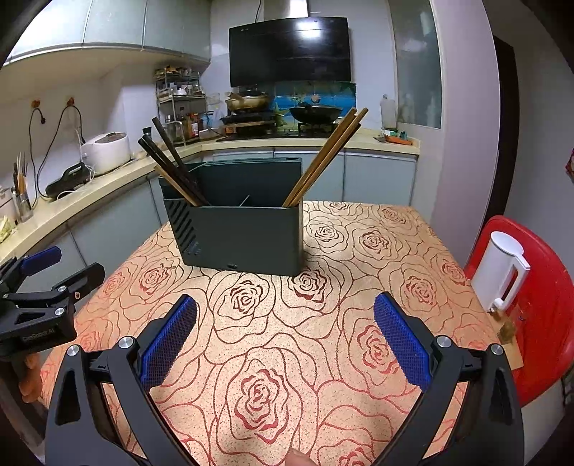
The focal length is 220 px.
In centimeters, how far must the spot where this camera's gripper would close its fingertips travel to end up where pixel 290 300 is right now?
17.2

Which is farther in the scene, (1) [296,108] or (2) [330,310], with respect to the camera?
(1) [296,108]

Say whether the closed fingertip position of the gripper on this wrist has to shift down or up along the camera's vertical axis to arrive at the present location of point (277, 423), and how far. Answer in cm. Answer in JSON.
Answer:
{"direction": "down", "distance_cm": 13.9}

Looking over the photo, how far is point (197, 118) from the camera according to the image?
139.7cm

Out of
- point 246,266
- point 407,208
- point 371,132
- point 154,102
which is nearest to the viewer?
point 246,266

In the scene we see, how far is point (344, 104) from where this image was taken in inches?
53.01

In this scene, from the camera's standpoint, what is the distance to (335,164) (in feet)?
3.492

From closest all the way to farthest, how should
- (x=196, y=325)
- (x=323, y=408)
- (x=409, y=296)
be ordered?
(x=323, y=408) < (x=196, y=325) < (x=409, y=296)

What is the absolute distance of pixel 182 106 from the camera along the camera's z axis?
1256 millimetres

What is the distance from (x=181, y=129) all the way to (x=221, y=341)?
1411 millimetres

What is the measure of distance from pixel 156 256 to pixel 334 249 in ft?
1.154

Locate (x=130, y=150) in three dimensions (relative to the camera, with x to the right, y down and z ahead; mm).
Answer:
(-902, -492, 988)

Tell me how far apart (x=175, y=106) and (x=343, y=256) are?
148.2 centimetres

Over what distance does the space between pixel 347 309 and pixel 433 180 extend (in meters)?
0.822

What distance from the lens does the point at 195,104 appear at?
4.575 ft

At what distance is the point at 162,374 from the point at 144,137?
10.95 inches

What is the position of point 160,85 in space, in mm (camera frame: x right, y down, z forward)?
(-849, -1017, 1064)

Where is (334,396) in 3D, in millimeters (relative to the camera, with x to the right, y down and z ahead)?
(49, 159, 171)

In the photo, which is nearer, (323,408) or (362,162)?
(323,408)

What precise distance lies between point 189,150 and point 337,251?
102.6 cm

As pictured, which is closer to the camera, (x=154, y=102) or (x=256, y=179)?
(x=256, y=179)

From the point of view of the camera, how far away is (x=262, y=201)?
1.061 feet

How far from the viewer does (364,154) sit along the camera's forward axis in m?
1.004

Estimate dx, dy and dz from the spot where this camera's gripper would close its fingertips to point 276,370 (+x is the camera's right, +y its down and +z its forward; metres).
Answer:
(-0.011, 0.107, 0.073)

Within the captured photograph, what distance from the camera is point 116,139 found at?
2.707 feet

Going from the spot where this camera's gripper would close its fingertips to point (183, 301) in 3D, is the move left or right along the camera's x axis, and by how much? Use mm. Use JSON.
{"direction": "left", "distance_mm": 53}

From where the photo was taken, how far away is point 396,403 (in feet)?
0.495
